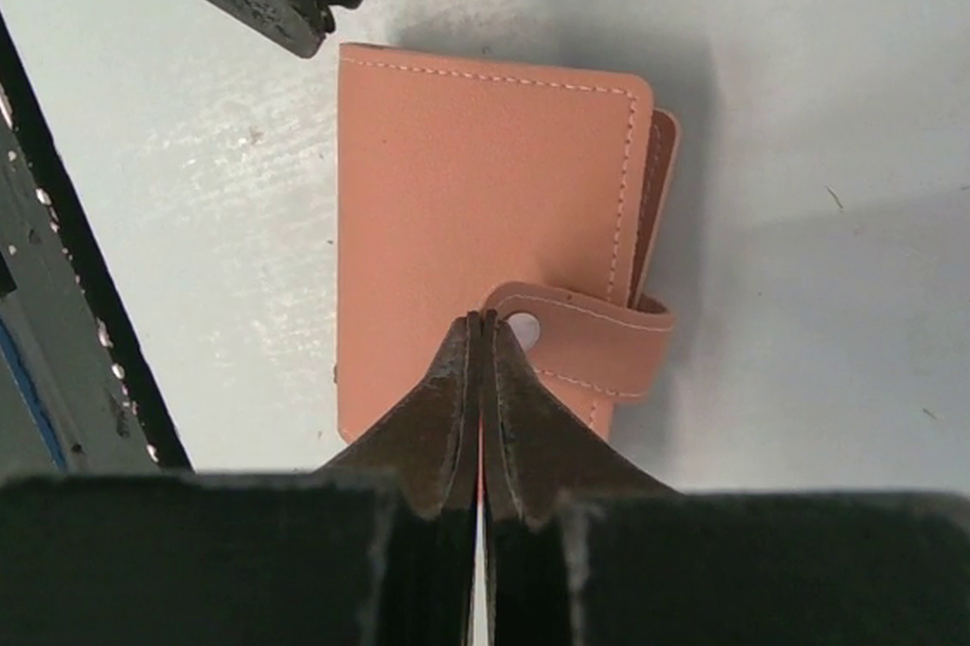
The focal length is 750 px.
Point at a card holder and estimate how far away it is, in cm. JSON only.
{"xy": [505, 155], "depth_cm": 15.2}
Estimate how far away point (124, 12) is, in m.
0.215
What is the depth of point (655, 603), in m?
0.029
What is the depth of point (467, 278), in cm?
16.5
